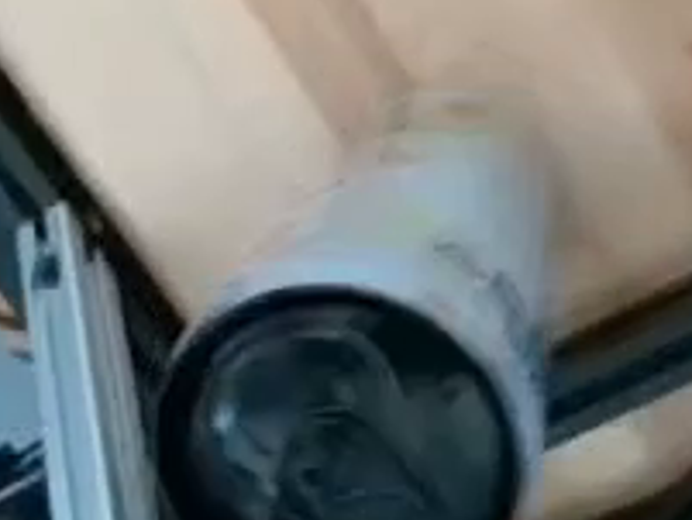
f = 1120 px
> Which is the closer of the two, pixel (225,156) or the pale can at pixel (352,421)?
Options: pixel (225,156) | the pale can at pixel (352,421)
the pale can at pixel (352,421)
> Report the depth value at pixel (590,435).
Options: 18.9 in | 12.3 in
12.3 in
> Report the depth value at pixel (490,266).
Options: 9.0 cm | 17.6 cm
17.6 cm
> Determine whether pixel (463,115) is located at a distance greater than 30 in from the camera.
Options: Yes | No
No
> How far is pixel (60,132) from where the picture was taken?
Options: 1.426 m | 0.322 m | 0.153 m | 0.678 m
0.322 m
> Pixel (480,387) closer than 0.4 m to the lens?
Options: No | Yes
Yes
